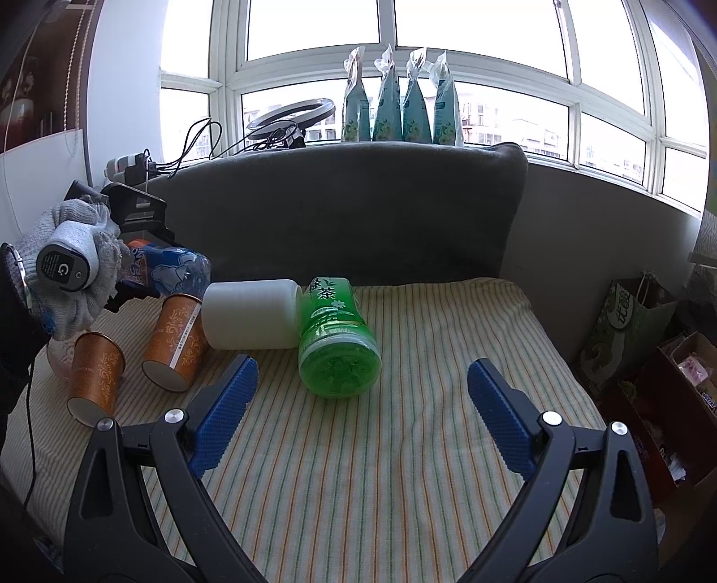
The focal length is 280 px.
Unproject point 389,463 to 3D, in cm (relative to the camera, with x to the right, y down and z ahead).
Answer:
(2.1, 12.6, 16.4)

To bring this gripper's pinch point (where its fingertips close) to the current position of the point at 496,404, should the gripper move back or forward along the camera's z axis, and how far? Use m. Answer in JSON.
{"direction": "back", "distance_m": 0.049}

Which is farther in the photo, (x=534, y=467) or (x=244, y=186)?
(x=244, y=186)

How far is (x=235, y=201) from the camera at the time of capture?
0.380 m

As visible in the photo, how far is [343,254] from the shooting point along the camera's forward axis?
413mm

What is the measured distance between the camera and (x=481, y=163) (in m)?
0.334

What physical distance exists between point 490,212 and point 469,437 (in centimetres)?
31.3

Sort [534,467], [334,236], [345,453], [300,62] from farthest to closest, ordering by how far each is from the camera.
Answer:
[300,62] → [334,236] → [345,453] → [534,467]

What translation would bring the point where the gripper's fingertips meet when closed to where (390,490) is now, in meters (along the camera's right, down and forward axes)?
(0.019, 0.100, 0.015)

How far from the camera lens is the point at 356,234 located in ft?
1.306

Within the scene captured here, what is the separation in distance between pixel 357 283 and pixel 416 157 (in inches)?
8.23

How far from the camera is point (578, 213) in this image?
345 millimetres

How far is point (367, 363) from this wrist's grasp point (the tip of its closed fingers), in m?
0.079

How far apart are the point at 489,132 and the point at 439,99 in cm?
72.8

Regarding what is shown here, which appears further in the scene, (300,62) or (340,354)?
(300,62)

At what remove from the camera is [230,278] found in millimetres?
432

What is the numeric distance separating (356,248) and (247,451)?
12.19 inches

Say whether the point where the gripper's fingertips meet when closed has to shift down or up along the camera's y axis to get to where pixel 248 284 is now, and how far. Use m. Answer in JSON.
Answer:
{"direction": "up", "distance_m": 0.036}

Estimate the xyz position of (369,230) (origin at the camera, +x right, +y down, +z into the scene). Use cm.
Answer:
(1.4, -7.8, 39.4)

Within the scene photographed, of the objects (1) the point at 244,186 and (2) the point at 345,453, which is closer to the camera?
(2) the point at 345,453

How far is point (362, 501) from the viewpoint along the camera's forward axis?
0.453 ft

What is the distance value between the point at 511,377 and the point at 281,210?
1.195 feet

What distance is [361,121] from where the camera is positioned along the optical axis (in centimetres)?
48.2

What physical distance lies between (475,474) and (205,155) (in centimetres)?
131.9

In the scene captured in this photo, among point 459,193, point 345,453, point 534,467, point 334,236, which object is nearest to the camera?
point 534,467

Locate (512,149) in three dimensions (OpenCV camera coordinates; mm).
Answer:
(227, -200, 329)

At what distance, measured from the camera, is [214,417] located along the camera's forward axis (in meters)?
0.072
